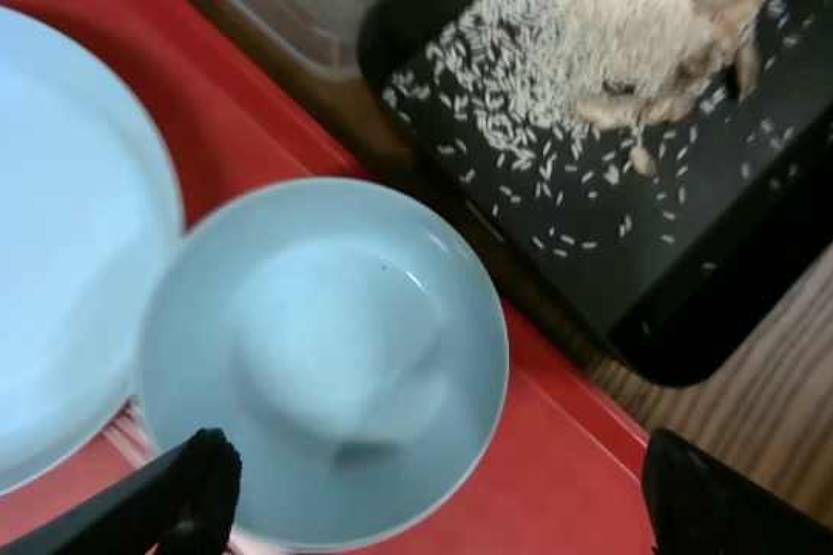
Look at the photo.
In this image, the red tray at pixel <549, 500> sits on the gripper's right.
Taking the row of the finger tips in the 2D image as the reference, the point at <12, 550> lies below it.
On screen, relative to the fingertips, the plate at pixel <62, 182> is higher.
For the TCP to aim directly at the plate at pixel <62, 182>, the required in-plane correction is 15.0 cm left and 2.0 cm up.
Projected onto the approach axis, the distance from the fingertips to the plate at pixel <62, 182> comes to 12.2 cm.
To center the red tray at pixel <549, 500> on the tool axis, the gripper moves 4.7 cm right and 10.8 cm down.
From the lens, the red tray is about 21.5 cm away.
